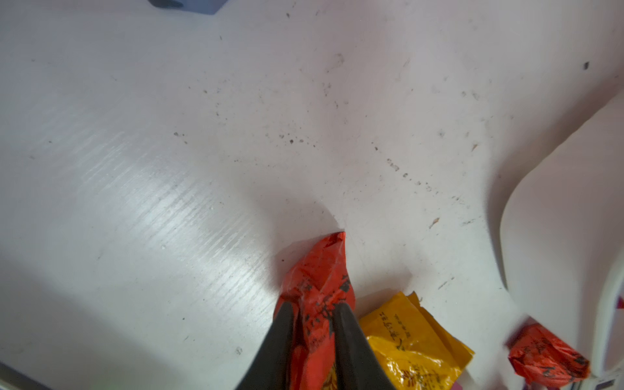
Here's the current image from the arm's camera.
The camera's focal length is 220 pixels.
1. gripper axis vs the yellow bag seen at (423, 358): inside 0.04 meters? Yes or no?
no
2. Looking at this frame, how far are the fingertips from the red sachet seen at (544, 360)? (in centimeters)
26.5 centimeters
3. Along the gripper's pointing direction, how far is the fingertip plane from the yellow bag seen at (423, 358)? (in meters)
0.011 meters
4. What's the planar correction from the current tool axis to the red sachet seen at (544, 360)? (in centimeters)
right by 21.9 centimeters, then down by 13.8 centimeters
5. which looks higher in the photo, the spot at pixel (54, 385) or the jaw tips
the jaw tips
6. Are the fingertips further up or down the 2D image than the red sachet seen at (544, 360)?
up
